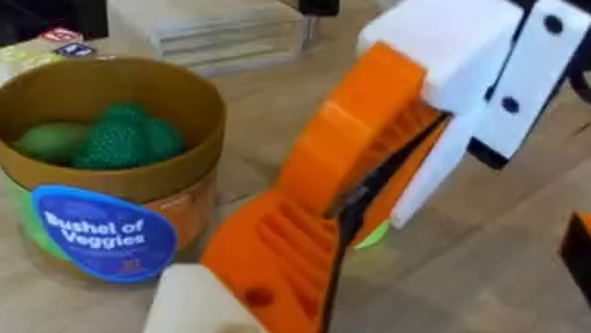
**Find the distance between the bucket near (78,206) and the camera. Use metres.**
0.305 metres

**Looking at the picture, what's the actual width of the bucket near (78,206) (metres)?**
0.114 metres

